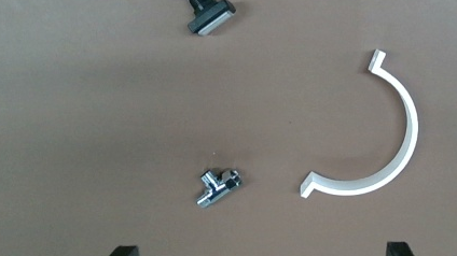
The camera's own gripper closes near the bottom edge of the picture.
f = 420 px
| the white curved strip lateral offset from jaws | Right: 0.039 metres |
| remaining stroke from the fingertips to the white curved strip | 0.334 metres |
